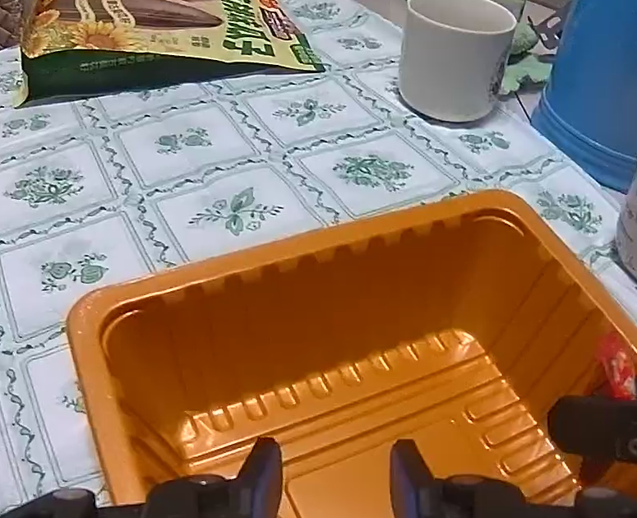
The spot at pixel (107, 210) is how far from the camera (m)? 0.356 metres
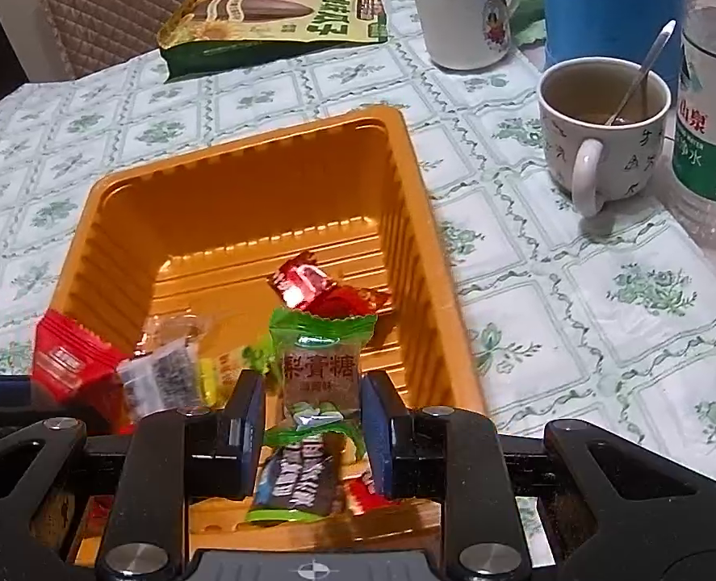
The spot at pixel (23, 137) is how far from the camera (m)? 0.631 metres
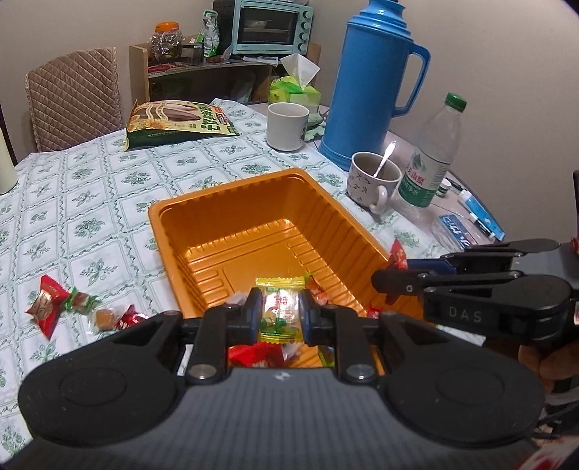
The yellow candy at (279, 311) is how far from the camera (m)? 0.138 metres
